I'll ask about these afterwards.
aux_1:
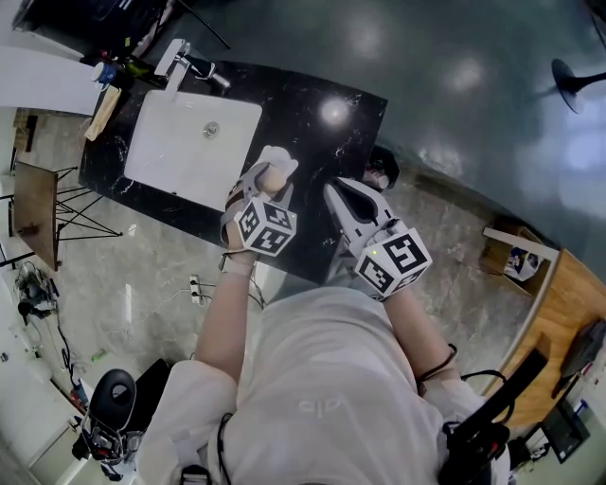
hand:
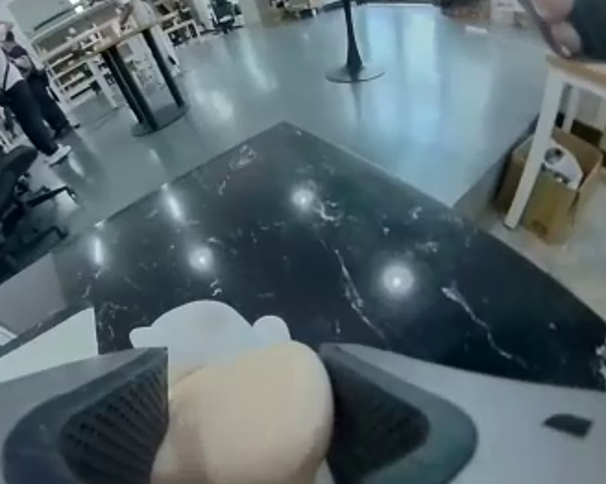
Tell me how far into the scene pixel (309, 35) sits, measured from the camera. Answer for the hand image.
2.98m
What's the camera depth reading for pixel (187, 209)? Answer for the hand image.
0.27m
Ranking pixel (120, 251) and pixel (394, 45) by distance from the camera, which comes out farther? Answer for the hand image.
Pixel (394, 45)
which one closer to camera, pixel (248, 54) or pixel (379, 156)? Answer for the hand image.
Pixel (379, 156)
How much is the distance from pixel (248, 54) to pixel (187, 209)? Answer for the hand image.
3.56m
